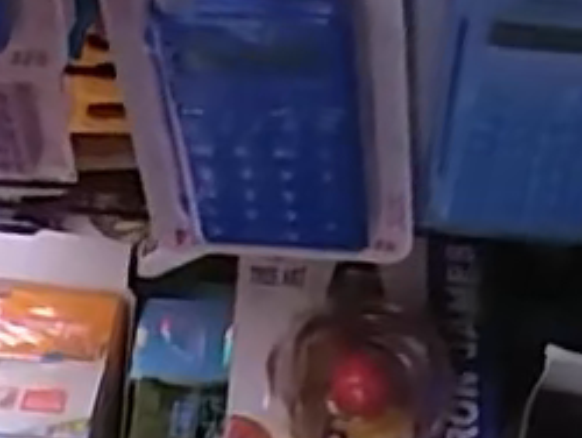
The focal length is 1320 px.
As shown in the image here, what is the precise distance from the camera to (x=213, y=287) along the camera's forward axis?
1.954 feet

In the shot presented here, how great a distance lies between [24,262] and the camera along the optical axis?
58.1 cm

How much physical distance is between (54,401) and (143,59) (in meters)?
0.197

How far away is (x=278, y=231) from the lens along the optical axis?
0.435 m

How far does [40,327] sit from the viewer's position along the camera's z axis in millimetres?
567

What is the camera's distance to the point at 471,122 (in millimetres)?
408

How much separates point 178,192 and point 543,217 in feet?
0.394

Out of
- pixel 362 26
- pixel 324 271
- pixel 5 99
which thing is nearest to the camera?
pixel 362 26

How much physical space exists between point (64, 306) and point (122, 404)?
0.054 meters

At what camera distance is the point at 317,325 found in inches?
20.27

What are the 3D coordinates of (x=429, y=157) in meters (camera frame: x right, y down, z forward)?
(0.044, -0.020, 0.426)

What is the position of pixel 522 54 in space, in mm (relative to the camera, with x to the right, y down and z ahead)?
(67, -48, 387)

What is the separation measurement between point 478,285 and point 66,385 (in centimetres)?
17.6

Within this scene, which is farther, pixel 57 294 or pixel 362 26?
pixel 57 294

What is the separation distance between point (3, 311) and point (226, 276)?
0.335 feet

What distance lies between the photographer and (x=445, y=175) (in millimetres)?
426

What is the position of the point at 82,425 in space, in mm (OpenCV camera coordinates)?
(-85, 84, 533)

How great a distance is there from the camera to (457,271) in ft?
1.760

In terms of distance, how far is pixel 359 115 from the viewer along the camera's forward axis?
393 millimetres

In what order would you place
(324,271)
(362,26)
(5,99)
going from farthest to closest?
(324,271) > (5,99) > (362,26)

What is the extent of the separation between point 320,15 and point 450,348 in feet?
0.617

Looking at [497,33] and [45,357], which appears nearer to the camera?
[497,33]
